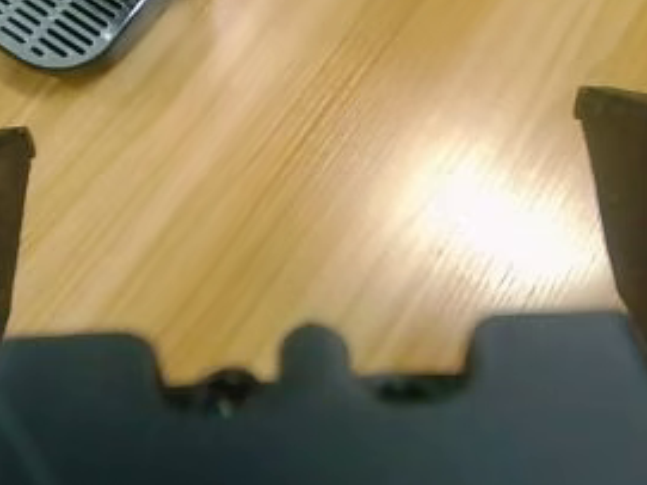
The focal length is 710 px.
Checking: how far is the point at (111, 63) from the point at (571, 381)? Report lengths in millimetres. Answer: 340 mm
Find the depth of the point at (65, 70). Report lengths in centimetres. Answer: 33.8 cm
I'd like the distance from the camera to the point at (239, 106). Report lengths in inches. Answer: 14.3 in
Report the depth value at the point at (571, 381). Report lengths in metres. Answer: 0.055 m
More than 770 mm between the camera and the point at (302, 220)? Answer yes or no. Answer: No
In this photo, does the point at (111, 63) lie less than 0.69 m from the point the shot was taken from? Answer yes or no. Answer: Yes
